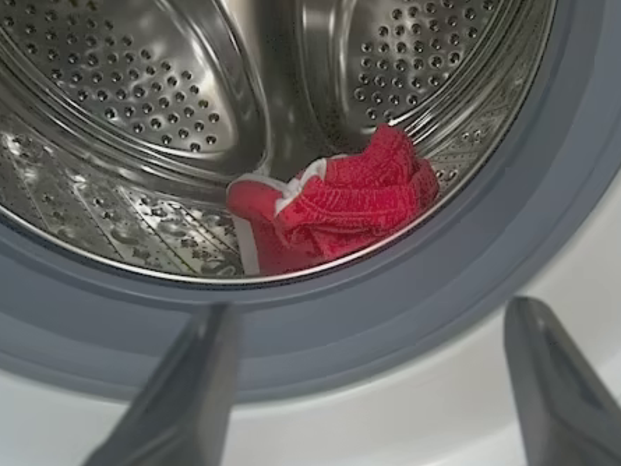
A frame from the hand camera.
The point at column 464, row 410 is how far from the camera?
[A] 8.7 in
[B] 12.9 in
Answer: [B]
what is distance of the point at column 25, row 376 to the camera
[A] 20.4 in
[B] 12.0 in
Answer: [B]
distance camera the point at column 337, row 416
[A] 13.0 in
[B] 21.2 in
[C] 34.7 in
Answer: [A]
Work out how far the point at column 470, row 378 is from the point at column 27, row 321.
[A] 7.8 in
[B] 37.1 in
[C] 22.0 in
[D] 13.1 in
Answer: [A]
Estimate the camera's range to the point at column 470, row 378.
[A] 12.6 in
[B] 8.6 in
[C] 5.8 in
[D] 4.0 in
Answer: [A]
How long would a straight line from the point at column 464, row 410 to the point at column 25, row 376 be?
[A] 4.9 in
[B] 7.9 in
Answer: [B]
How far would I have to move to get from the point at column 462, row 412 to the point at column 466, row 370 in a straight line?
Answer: 1.0 in.
